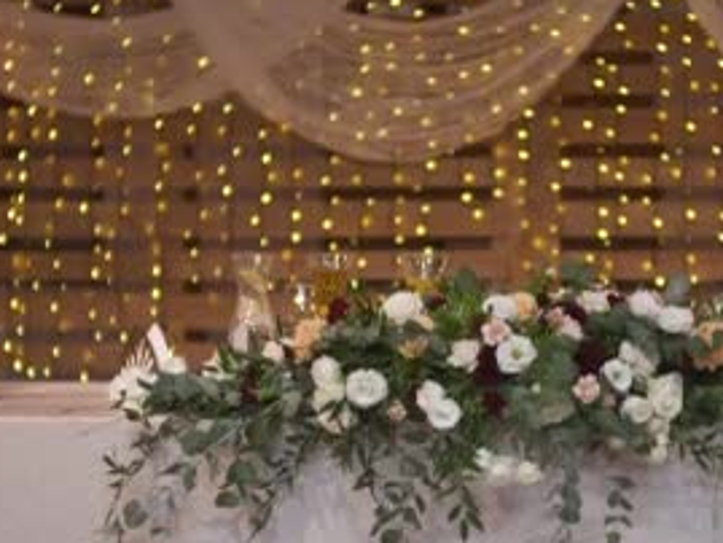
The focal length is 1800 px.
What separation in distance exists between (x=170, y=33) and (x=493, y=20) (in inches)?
40.7

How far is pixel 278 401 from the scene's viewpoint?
8.12 ft

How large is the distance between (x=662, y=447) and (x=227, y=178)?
14.6 ft

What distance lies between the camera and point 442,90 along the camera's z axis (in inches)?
227

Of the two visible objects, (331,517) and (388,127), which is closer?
(331,517)

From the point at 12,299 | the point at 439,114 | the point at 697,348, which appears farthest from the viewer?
the point at 12,299

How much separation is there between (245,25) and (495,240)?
139cm

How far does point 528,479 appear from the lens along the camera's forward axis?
7.79 feet

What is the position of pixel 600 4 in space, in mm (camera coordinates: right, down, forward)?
(768, -860, 5768)

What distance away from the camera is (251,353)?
258 cm

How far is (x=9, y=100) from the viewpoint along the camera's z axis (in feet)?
22.4

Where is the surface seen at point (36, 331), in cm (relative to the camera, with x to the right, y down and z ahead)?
(-121, 23, 685)

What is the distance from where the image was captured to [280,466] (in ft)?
8.26

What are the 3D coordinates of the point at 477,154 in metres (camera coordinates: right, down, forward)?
(0.43, -0.43, 6.62)

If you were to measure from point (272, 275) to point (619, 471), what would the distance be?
0.86 meters

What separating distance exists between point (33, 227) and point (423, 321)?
450cm

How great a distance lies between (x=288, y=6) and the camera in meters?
5.70

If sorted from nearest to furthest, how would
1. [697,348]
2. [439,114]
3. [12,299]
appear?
[697,348]
[439,114]
[12,299]

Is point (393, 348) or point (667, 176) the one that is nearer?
point (393, 348)

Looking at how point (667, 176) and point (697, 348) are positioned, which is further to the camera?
point (667, 176)

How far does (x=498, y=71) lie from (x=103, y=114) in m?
1.28

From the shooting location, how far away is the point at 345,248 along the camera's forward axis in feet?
21.9

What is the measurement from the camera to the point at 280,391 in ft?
8.14
